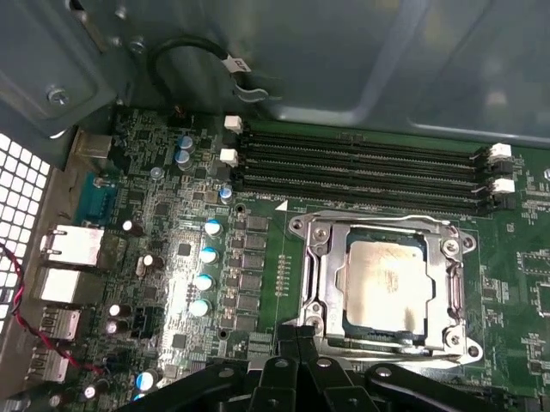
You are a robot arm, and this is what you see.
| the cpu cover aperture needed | 46 mm. |
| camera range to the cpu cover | 171 mm. |
